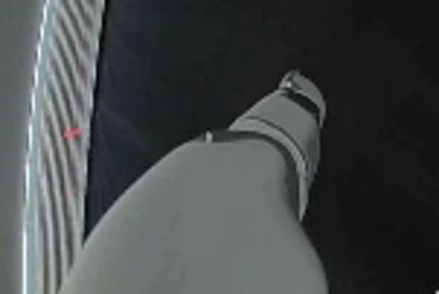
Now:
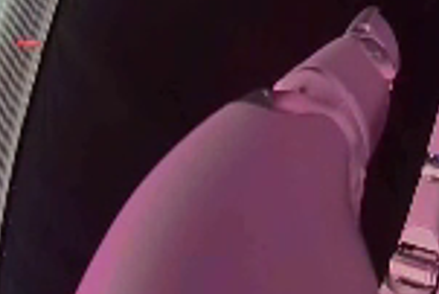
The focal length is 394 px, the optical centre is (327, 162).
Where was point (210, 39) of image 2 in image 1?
[251, 85]
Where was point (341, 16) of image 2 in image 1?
[383, 25]
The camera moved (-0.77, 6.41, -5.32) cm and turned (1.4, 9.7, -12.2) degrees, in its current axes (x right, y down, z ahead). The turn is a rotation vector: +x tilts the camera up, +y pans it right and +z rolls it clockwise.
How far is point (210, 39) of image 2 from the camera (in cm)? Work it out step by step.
In image 1: (251, 85)
Lens distortion: too large to triangulate
Depth by eye ≈ 86.3 cm
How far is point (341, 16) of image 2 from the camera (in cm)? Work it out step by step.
In image 1: (383, 25)
Lens distortion: too large to triangulate
Depth by eye ≈ 76.2 cm
